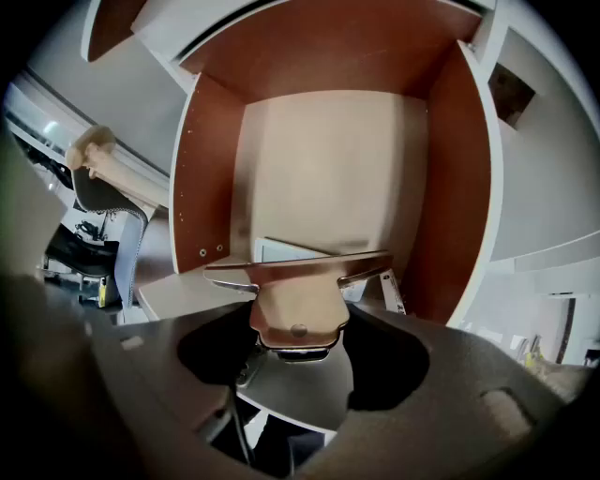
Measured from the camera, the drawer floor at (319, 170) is 7.1 inches away.
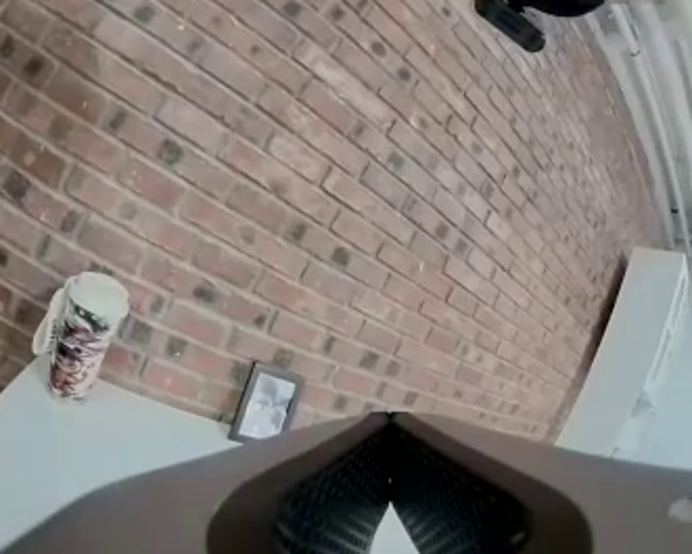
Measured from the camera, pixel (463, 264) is 29.8 inches away.
